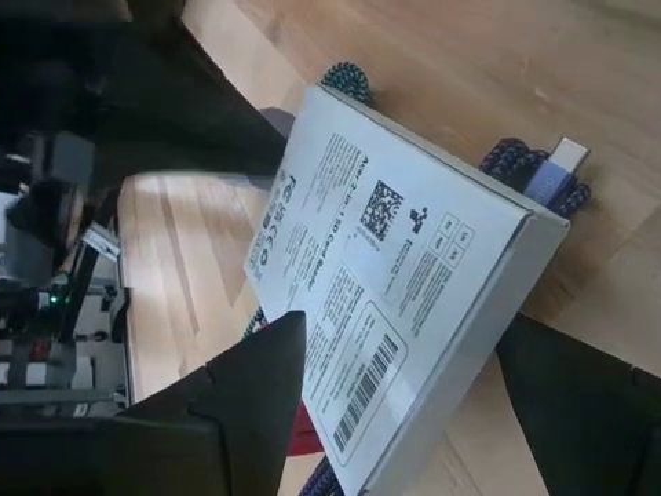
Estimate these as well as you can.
Operator: How far up or down in the gripper frame must the TCP shift to be aligned with the box at pixel [404, 248] in mm? No need to be exact.
Robot: I'd say 19 mm up.
